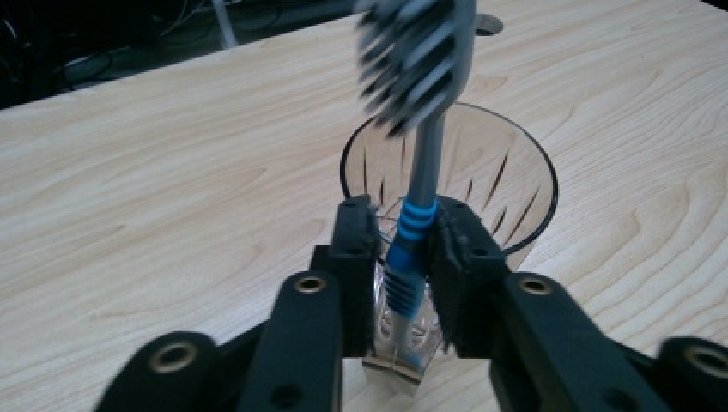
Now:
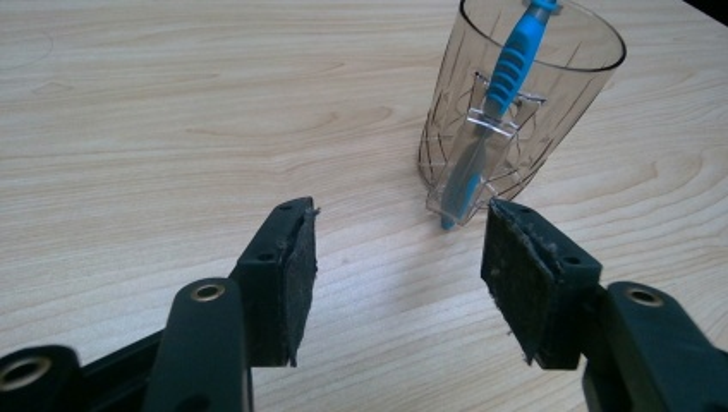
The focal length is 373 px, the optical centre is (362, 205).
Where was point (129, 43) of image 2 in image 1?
[21, 208]
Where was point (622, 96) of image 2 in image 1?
[586, 125]
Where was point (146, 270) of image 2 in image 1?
out of view
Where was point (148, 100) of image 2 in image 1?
[44, 285]
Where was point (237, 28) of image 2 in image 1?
[144, 151]
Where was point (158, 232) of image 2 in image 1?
out of view
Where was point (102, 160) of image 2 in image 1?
out of view
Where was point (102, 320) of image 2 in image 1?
out of view
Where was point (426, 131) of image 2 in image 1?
hidden
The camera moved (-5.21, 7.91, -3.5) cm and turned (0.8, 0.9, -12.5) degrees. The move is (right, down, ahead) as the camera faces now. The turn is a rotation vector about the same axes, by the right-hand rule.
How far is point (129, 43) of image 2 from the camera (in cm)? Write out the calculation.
Same point in image 1: (21, 208)
Lens distortion: small
Without the rotation = (21, 208) rotated by (-0.8, -0.9, 12.5) degrees = (18, 138)
Parallax in x = 18 - 129 = -111 px
Pixels from centre = 18 - 362 = -344 px
Depth = (focal length * move right - pixels from centre * move ahead) / parallax = (373 * (-5.21) - (-344) * (-3.5)) / (-111) = (-1943.33 - 1204) / (-111) = -3147.33 / (-111) = 28.4 cm
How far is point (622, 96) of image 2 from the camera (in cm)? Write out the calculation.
Same point in image 1: (586, 125)
Lens distortion: small
Without the rotation = (586, 125) rotated by (-0.8, -0.9, 12.5) degrees = (589, 180)
Parallax in y = 180 - 96 = 84 px
Pixels from centre = 180 - 205 = -25 px
Depth = (focal length * move down - pixels from centre * move ahead) / parallax = (373 * 7.91 - (-25) * (-3.5)) / 84 = (2950.43 - 87.5) / 84 = 2862.93 / 84 = 34.1 cm
